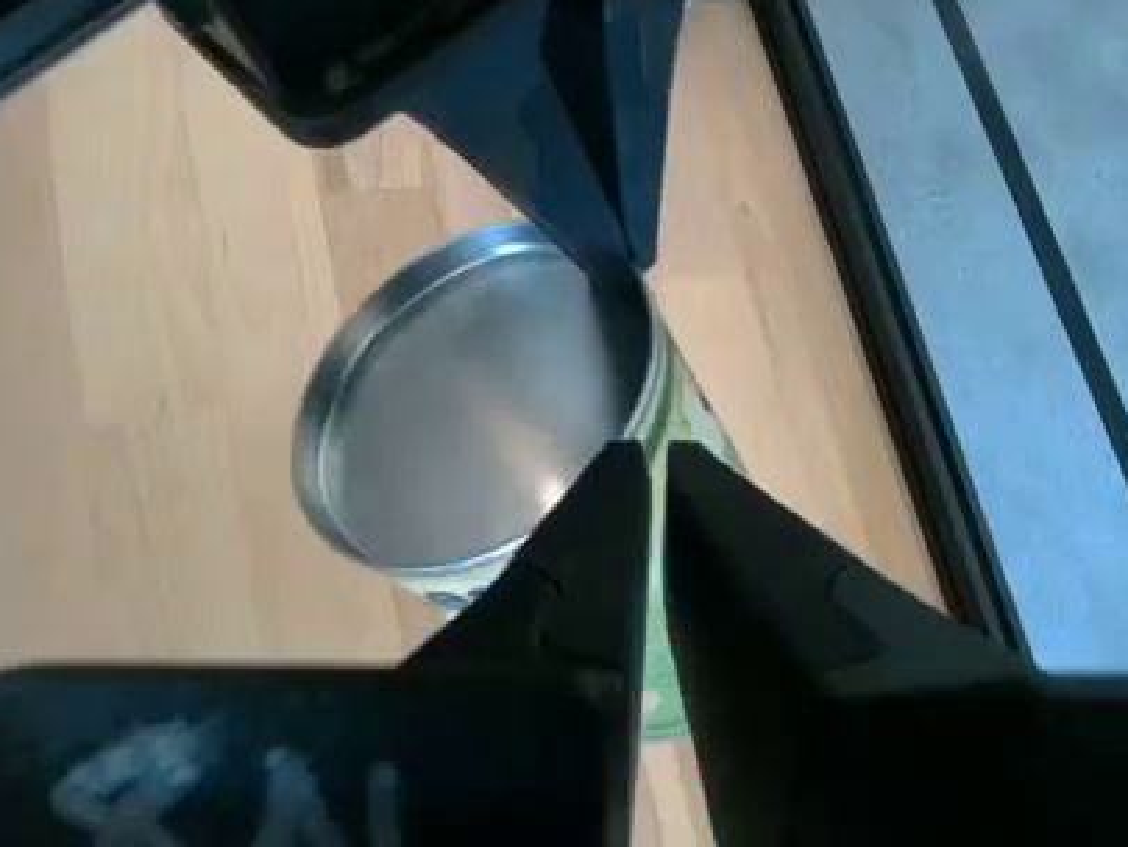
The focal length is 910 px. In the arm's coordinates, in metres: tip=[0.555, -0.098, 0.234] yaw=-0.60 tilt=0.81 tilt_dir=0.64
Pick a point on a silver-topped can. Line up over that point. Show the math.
Silver-topped can: pixel (505, 363)
Where the gripper would land: (367, 638)
Gap right in the image ≈ -0.005 m (measured parallel to the ground, though from here the point appears right of the landing spot)
Gap up in the image ≈ 0.033 m
Image right, in the arm's axes = (cos(yaw), sin(yaw)) = (cos(-0.60), sin(-0.60)) = (0.825, -0.565)
Image up, in the arm's axes = (-sin(yaw), cos(yaw)) = (0.565, 0.825)
Move = gap right · image right + gap up · image up = -0.005 · (0.825, -0.565) + 0.033 · (0.565, 0.825) = (0.015, 0.030) m
Target = tip + move = (0.555, -0.098) + (0.015, 0.030) = (0.570, -0.068) m
Distance to move = √(0.015² + 0.030²) = 0.034 m
Lined up before the move (within 0.02 m)? 0.034 ≥ 0.02, so no
